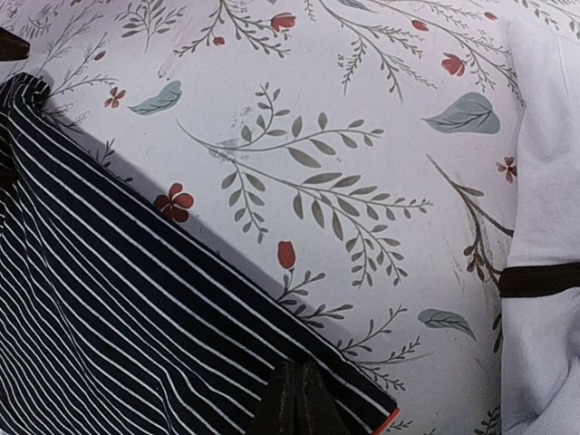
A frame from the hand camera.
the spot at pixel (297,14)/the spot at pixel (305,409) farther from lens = spot at pixel (297,14)
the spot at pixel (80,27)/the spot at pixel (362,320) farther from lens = spot at pixel (80,27)
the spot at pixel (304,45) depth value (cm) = 12
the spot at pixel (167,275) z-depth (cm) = 10
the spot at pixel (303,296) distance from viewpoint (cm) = 10
